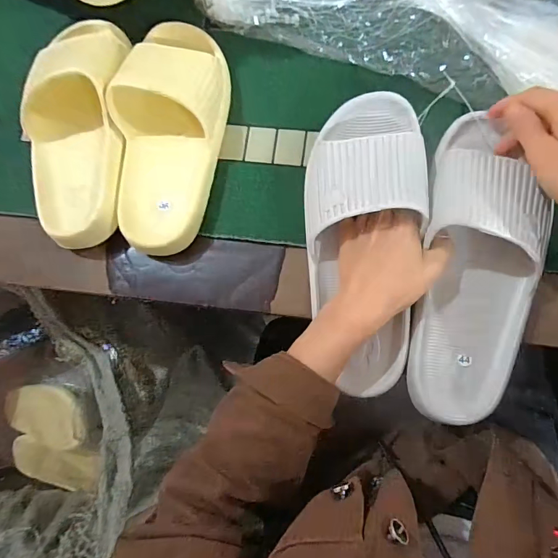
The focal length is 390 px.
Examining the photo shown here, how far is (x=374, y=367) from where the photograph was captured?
34.3 cm

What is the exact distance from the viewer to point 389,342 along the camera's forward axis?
1.129ft

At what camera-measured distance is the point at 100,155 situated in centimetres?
42.6

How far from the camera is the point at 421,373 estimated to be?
1.063 feet

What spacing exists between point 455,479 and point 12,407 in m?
0.826

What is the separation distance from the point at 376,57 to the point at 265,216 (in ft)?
0.677

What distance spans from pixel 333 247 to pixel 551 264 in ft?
0.692

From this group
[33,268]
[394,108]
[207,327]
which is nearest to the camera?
[394,108]

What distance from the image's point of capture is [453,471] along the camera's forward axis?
324mm

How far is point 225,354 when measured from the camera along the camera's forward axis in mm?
749

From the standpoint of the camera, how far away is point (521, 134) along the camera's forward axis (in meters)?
0.302

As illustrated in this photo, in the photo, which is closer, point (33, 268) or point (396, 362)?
point (396, 362)

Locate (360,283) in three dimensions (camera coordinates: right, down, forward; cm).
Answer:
(7.0, 0.5, 32.0)

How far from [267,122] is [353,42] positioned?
0.402 feet

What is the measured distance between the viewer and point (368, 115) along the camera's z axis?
1.226 feet

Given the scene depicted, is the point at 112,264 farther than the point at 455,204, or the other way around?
the point at 112,264

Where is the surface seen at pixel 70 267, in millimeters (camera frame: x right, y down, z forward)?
(-248, -10, 518)

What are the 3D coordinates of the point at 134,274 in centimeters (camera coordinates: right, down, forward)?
(-14.3, -0.1, 42.3)

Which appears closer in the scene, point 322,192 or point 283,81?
point 322,192

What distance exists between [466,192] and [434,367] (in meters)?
0.151

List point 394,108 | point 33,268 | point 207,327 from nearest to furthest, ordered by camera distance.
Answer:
point 394,108 → point 33,268 → point 207,327

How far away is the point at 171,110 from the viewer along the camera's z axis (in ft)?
1.341

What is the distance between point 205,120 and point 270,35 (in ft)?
0.398
